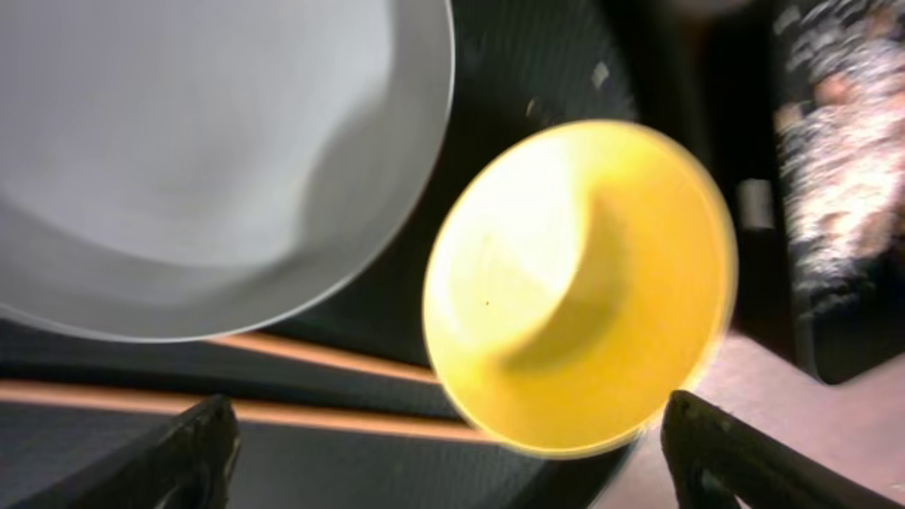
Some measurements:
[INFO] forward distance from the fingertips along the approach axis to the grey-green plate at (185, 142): 9 cm.
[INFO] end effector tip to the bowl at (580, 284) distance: 12 cm.
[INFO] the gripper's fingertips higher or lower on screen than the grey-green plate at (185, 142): Lower.
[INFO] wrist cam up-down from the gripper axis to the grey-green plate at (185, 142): Up: 4 cm.
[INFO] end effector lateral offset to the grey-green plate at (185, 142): Left: 9 cm.
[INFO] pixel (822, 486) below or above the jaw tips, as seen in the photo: Below.
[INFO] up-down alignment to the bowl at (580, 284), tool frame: Down: 3 cm.
